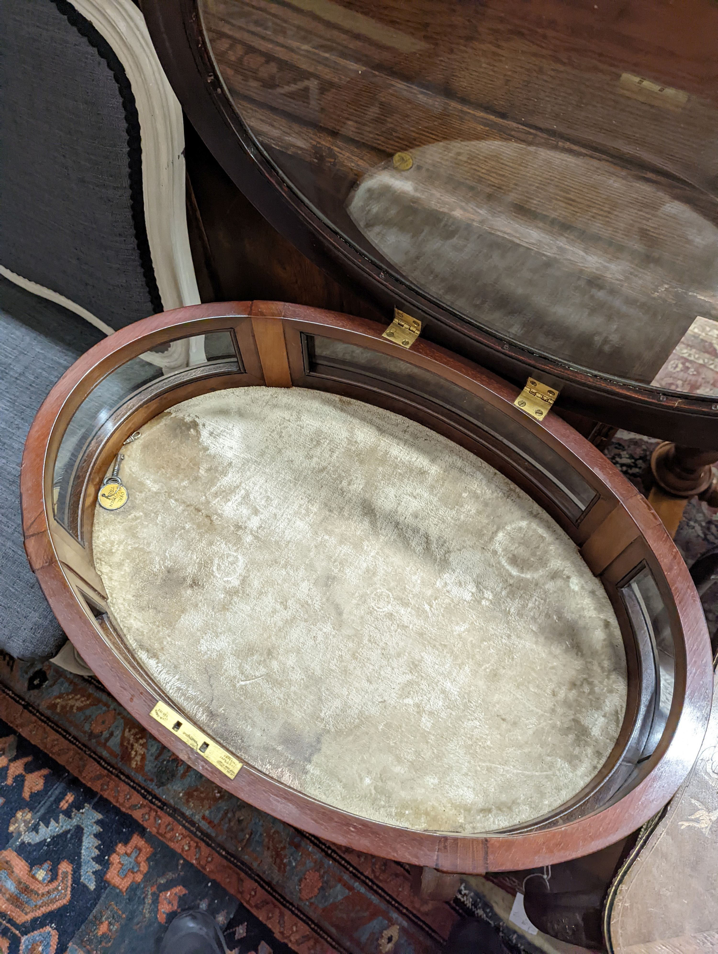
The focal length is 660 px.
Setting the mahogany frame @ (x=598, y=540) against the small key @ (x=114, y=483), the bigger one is the mahogany frame.
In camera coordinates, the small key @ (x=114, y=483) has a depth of 0.586 m.
